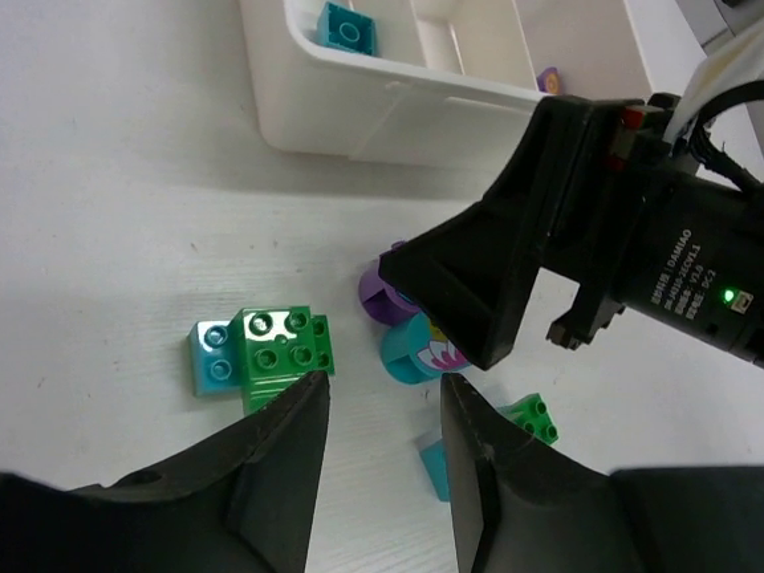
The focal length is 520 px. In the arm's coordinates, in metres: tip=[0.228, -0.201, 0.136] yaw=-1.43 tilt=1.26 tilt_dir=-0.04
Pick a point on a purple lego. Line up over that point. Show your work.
Purple lego: at (386, 305)
Where the gripper would land: (270, 432)
Error right in the picture: about 0.054 m
Error up in the picture: about 0.071 m
Picture right, in the arm's axes = (cos(yaw), sin(yaw)) = (cos(-1.43), sin(-1.43)) = (0.140, -0.990)
Picture up, in the arm's axes = (-sin(yaw), cos(yaw)) = (0.990, 0.140)
Move = error right * picture right + error up * picture up = 0.054 * (0.140, -0.990) + 0.071 * (0.990, 0.140) = (0.078, -0.044) m
New position = tip + move = (0.228, -0.201) + (0.078, -0.044) = (0.306, -0.245) m
Distance to move = sqrt(0.078^2 + (-0.044)^2) = 0.090 m
Lined up to begin with (within 0.02 m)? 0.090 >= 0.02, so no
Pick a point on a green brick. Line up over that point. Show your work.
Green brick: at (531, 414)
Where the gripper would land: (270, 432)
Error right in the picture: about 0.148 m
Error up in the picture: about 0.016 m
Picture right, in the arm's axes = (cos(yaw), sin(yaw)) = (cos(-1.43), sin(-1.43)) = (0.140, -0.990)
Picture up, in the arm's axes = (-sin(yaw), cos(yaw)) = (0.990, 0.140)
Move = error right * picture right + error up * picture up = 0.148 * (0.140, -0.990) + 0.016 * (0.990, 0.140) = (0.037, -0.144) m
New position = tip + move = (0.228, -0.201) + (0.037, -0.144) = (0.265, -0.345) m
Distance to move = sqrt(0.037^2 + (-0.144)^2) = 0.149 m
Lined up to begin with (within 0.02 m)? 0.149 >= 0.02, so no
